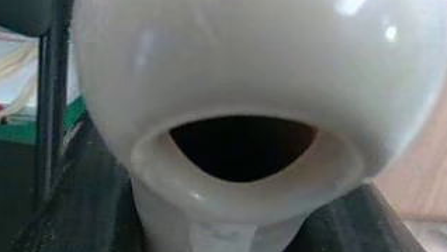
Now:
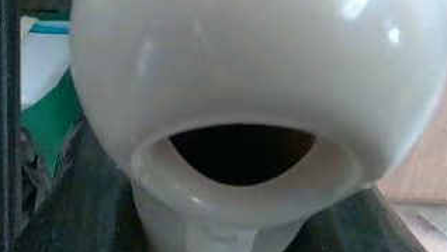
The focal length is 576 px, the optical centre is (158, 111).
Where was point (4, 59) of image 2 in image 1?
[53, 61]
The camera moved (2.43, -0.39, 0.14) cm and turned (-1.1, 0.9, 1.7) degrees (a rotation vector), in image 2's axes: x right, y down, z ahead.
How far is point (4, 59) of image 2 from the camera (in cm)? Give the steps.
In image 1: (53, 61)
Lens distortion: small
Without the rotation = (53, 61) rotated by (1.1, -0.9, -1.7) degrees = (42, 53)
Shift in x = 42 - 4 = 38 px
Pixels from centre = 42 - 158 = -116 px
Depth = (focal length * move right - pixels from centre * move ahead) / shift = (576 * 2.43 - (-116) * 0.14) / 38 = (1399.68 - (-16.24)) / 38 = 1415.92 / 38 = 37.3 cm
